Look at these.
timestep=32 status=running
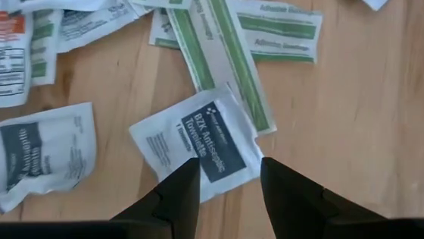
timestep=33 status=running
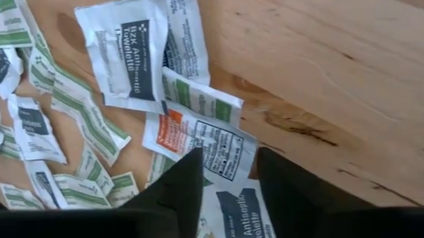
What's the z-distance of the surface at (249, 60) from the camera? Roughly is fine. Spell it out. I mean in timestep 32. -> thirteen centimetres
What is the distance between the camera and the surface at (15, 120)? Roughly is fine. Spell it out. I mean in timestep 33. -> nineteen centimetres
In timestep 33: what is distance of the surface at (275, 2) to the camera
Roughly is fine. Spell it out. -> eight centimetres
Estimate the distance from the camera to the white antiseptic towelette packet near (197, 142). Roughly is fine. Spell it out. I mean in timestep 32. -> thirteen centimetres
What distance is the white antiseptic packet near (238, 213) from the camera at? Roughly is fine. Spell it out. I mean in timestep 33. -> twelve centimetres
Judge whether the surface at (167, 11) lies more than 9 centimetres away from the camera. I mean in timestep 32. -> yes
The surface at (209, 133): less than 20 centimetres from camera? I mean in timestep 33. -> yes
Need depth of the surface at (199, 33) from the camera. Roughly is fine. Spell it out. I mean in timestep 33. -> ten centimetres
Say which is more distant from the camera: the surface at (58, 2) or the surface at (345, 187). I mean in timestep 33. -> the surface at (58, 2)
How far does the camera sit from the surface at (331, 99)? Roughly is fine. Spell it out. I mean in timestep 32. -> fourteen centimetres
